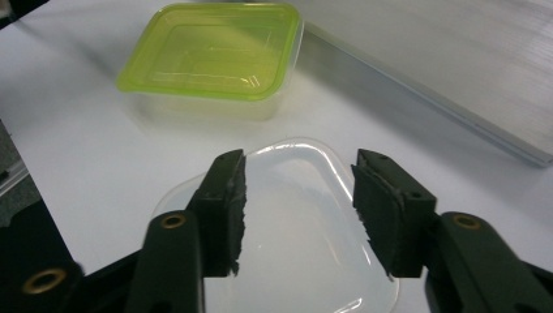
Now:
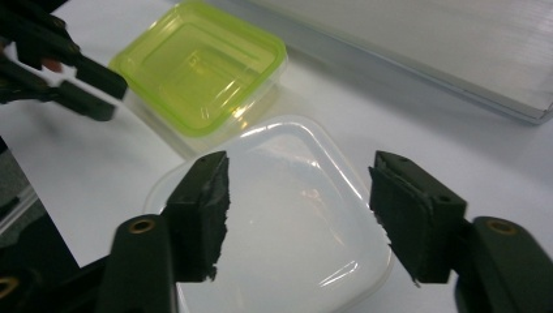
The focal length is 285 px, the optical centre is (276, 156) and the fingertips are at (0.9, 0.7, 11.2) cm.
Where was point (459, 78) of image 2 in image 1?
[473, 113]
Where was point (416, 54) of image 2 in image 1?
[432, 82]
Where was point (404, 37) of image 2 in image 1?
[421, 63]
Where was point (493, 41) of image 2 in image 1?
[509, 78]
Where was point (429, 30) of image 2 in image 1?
[446, 59]
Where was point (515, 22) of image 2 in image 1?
[533, 61]
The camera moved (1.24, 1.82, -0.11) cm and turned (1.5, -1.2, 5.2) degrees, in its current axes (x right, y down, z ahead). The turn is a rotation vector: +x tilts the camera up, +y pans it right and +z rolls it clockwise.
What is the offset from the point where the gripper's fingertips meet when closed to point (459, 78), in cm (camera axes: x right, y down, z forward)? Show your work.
In image 1: (473, 113)
Lens distortion: small
Without the rotation = (473, 113) rotated by (-1.5, 1.2, -5.2) degrees = (477, 102)
Disparity in y = 102 - 78 = 24 px
Pixels from centre = 102 - 156 = -54 px
Depth = (focal length * move down - pixels from centre * move ahead) / disparity = (285 * 1.82 - (-54) * (-0.11)) / 24 = (518.7 - 5.94) / 24 = 512.76 / 24 = 21.4 cm
Right of the camera: about 14.0 cm
Down from the camera: about -5.9 cm
Offset = (right, down, depth) - fingertips = (14.0, -5.9, 21.4) - (0.9, 0.7, 11.2) = (13.1, -6.6, 10.2) cm
Between the fingers? no
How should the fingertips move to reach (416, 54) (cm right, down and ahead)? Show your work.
In image 1: (432, 82)
Lens distortion: small
Without the rotation = (432, 82) rotated by (-1.5, 1.2, -5.2) degrees = (432, 75)
Disparity in y = 75 - 54 = 21 px
Pixels from centre = 75 - 156 = -81 px
Depth = (focal length * move down - pixels from centre * move ahead) / disparity = (285 * 1.82 - (-81) * (-0.11)) / 21 = (518.7 - 8.91) / 21 = 509.79 / 21 = 24.3 cm
Right of the camera: about 12.1 cm
Down from the camera: about -8.8 cm
Offset = (right, down, depth) - fingertips = (12.1, -8.8, 24.3) - (0.9, 0.7, 11.2) = (11.2, -9.5, 13.1) cm
Between the fingers? no
